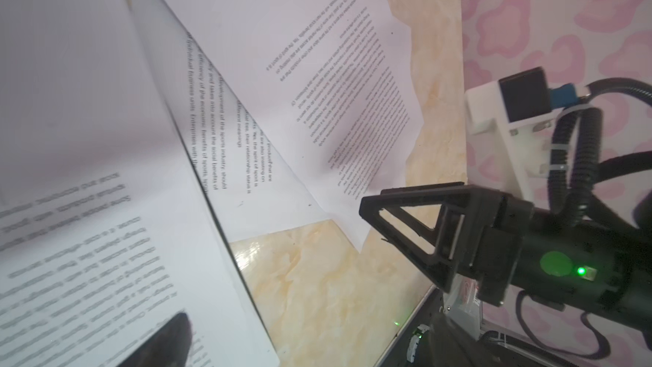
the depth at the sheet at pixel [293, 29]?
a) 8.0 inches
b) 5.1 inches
a
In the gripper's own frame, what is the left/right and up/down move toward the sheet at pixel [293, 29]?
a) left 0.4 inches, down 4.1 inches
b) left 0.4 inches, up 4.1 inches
b
